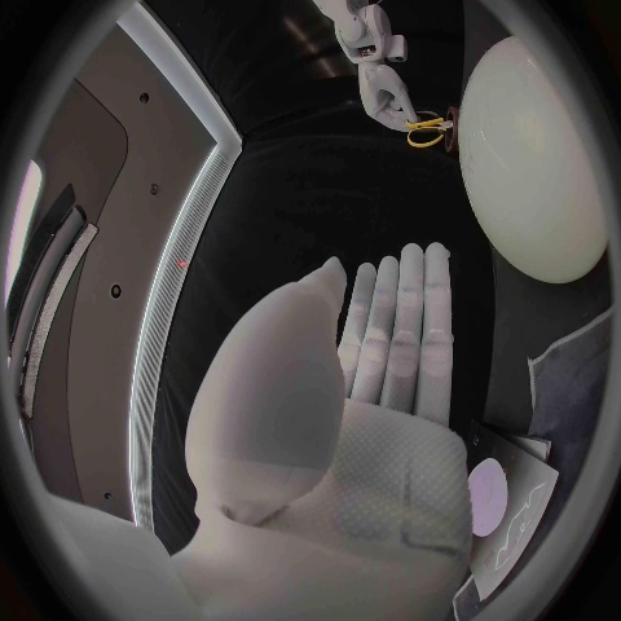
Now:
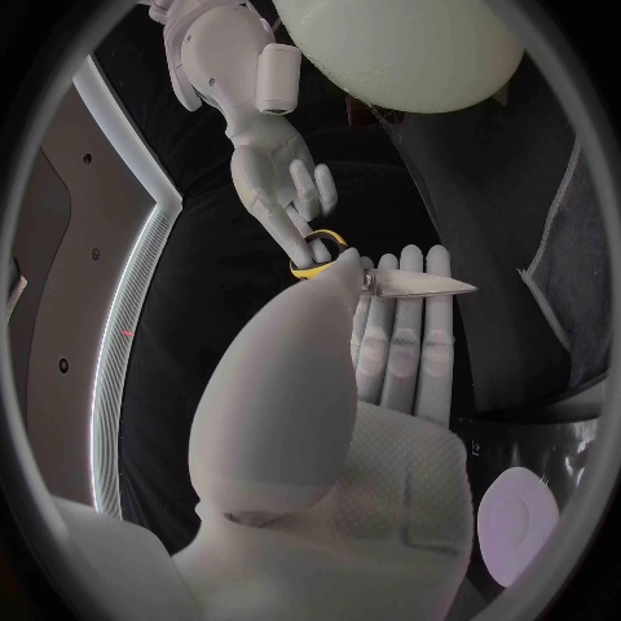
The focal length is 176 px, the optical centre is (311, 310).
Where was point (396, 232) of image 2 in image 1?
[453, 238]
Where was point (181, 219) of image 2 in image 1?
[241, 161]
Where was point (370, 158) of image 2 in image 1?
[441, 151]
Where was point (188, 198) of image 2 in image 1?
[248, 141]
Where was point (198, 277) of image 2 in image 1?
[259, 225]
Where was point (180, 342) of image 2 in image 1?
[237, 282]
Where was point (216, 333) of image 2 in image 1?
[276, 282]
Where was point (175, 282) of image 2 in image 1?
[233, 224]
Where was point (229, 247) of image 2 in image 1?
[293, 203]
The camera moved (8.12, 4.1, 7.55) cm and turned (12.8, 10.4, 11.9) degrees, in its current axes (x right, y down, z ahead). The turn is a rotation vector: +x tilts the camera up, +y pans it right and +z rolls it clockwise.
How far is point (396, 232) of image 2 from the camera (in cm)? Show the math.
Same point in image 1: (453, 238)
Lens distortion: too large to triangulate
Estimated depth ≈ 56.4 cm
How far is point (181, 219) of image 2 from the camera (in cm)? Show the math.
Same point in image 1: (241, 161)
Lens distortion: too large to triangulate
Estimated depth ≈ 100.3 cm
